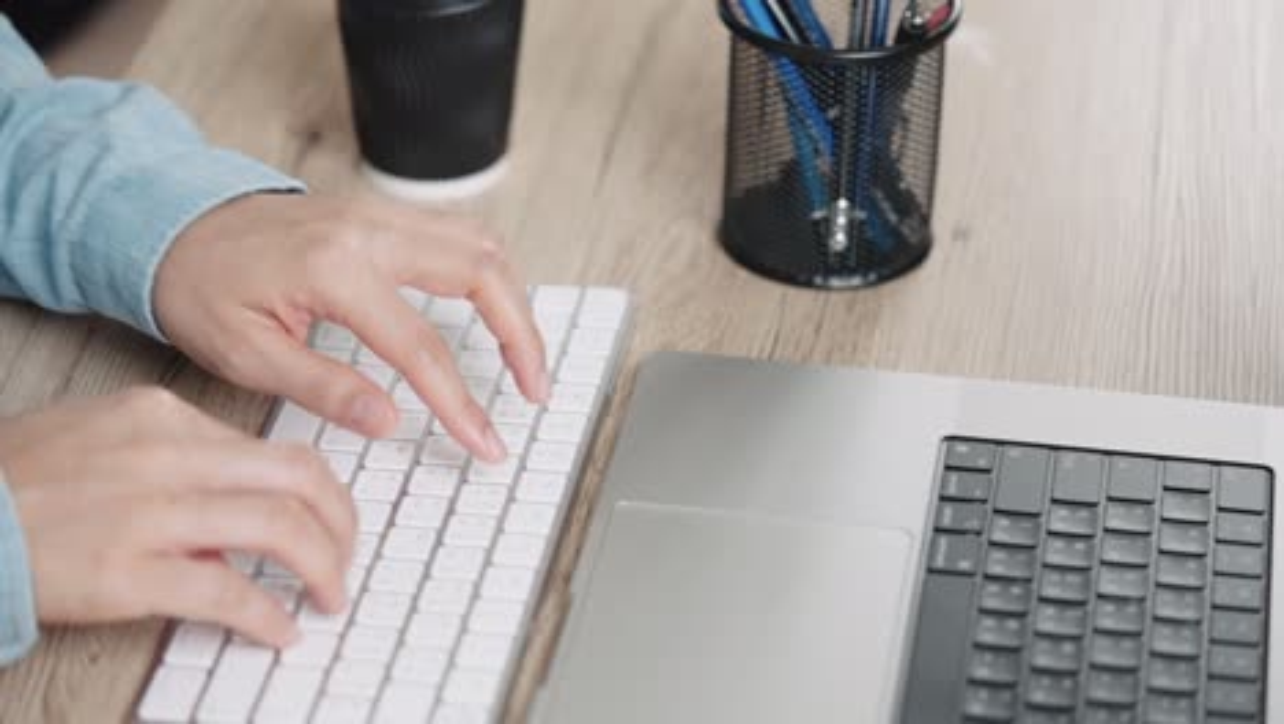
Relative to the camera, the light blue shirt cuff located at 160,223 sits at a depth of 1.3 m.
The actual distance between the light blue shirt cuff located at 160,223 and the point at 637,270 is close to 0.2 m.
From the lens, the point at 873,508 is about 1.2 m away.
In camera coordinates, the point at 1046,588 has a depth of 1.2 m.
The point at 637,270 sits 1.3 m from the camera.
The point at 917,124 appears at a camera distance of 1.3 m.
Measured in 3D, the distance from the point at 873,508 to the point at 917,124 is 0.2 m.
